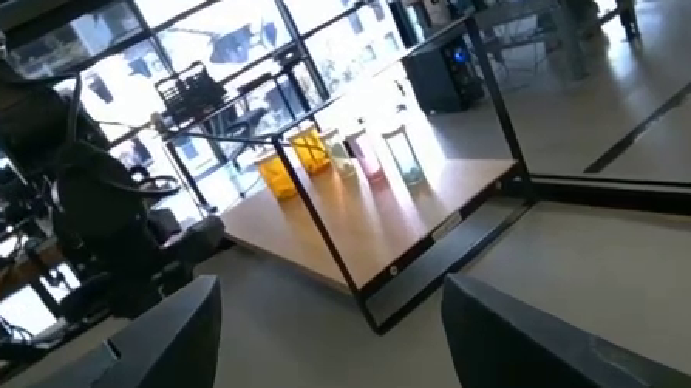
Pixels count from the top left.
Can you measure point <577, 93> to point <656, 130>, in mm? 782
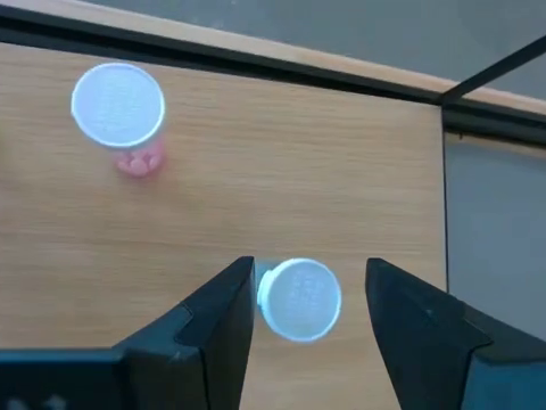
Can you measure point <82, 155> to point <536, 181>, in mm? 316
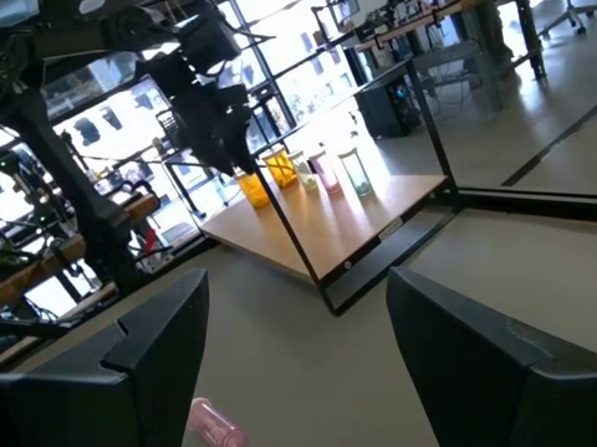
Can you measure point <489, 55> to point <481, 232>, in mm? 3159
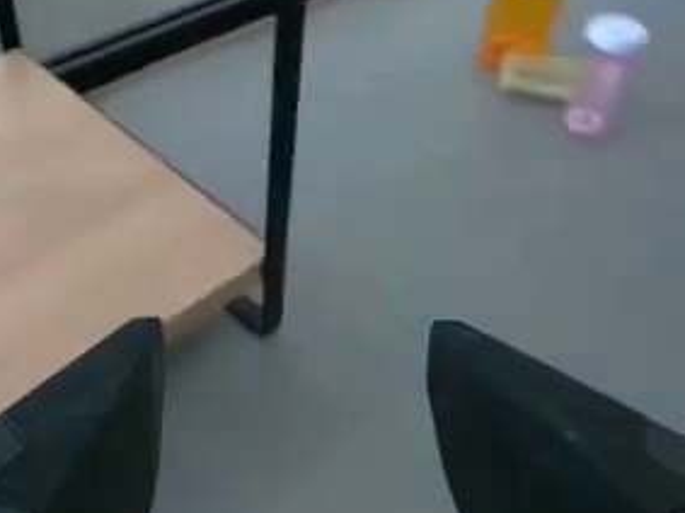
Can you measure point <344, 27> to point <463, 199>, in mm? 175
